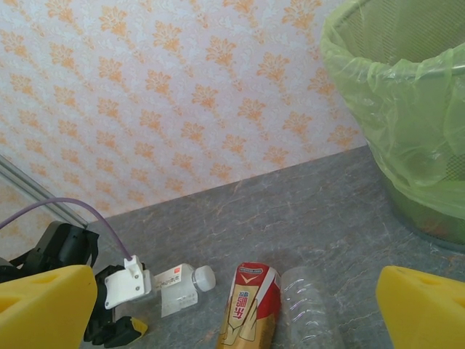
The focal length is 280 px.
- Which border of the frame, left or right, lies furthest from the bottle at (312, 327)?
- Left
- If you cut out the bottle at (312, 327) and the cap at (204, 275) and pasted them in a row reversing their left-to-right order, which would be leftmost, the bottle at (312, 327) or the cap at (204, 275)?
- The bottle
